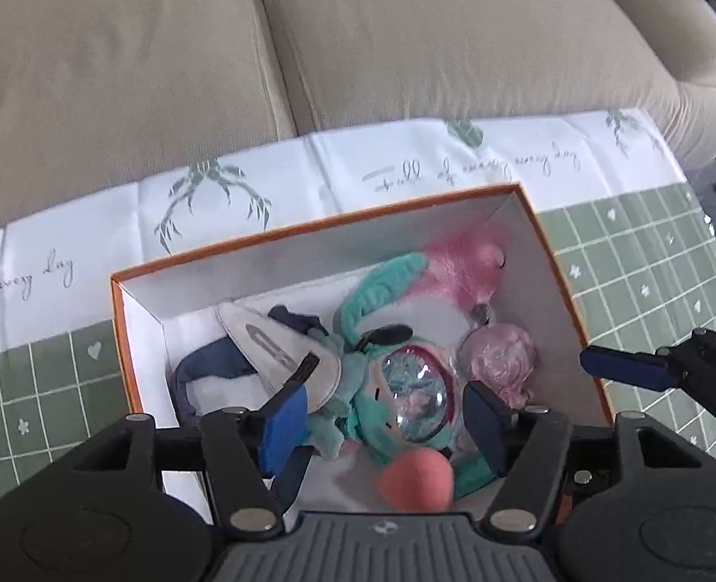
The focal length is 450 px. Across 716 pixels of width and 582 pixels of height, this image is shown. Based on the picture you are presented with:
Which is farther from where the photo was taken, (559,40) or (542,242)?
(559,40)

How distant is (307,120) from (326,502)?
36.4 centimetres

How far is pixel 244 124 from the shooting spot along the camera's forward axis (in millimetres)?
418

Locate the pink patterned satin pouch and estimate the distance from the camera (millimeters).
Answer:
(496, 362), 324 millimeters

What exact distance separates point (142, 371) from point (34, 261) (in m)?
0.208

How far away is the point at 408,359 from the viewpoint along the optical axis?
33.6 cm

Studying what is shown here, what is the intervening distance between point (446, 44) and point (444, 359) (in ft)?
1.297

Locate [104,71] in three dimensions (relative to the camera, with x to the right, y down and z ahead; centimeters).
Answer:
(-29.9, -25.1, 40.5)

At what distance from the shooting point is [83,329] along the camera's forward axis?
13.03 inches

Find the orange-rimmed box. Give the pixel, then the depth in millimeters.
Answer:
(123, 332), 237 millimeters

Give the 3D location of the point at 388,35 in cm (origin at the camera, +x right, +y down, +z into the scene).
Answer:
(3.3, -31.3, 47.6)

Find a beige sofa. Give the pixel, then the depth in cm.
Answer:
(146, 38), 42.7 cm

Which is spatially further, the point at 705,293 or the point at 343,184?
the point at 705,293

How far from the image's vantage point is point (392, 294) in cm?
36.2

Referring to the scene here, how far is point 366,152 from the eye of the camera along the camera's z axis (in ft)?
1.393

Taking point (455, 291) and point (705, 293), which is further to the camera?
point (705, 293)

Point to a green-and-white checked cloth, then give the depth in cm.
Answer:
[15,400], 30.0 cm

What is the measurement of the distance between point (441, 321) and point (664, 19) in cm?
84.3

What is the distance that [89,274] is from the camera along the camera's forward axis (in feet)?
1.133

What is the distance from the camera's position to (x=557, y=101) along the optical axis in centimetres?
50.8

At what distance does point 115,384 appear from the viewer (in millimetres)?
323

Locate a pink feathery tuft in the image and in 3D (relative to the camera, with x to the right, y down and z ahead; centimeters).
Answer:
[463,261], at (9.2, -2.6, 37.8)

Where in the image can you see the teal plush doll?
(401,394)
